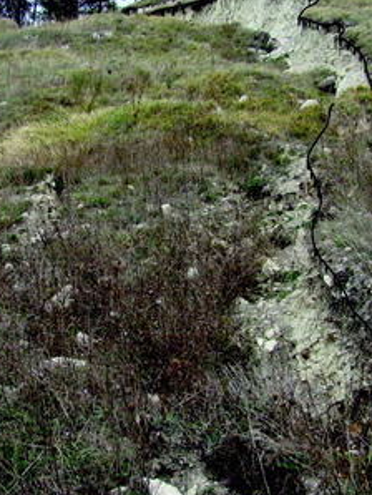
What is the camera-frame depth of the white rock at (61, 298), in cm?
349.6
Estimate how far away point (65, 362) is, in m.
2.801
